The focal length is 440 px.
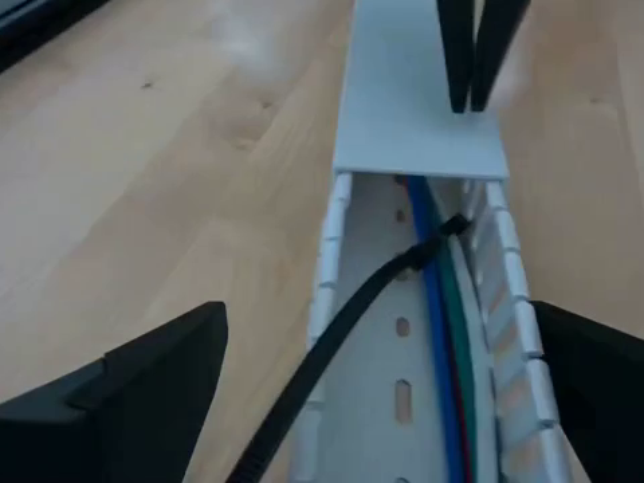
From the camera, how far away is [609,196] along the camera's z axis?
17.9cm

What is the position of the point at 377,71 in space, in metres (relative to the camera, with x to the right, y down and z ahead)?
(0.019, -0.058, 0.148)

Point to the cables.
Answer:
(436, 317)

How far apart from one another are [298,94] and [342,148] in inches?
4.72

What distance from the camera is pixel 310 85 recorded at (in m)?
0.239

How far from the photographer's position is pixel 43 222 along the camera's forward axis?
0.596 ft

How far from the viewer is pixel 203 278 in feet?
0.527

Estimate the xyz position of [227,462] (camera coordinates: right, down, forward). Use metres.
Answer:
(-0.026, 0.061, 0.121)

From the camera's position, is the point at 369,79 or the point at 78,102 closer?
the point at 369,79

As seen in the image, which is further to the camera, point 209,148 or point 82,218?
point 209,148

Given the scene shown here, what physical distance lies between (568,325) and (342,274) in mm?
82

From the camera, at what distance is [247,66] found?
9.99 inches

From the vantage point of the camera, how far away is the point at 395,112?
5.32 inches

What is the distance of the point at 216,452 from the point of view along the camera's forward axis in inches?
4.84

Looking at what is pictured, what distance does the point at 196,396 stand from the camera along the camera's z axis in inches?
3.55

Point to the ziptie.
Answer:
(337, 334)

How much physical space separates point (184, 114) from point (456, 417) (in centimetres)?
19.0

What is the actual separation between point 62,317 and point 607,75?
0.291 metres

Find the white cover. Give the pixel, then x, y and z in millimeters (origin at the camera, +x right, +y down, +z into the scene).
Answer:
(423, 121), at (31, -37, 132)

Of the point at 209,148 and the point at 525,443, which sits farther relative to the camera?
the point at 209,148
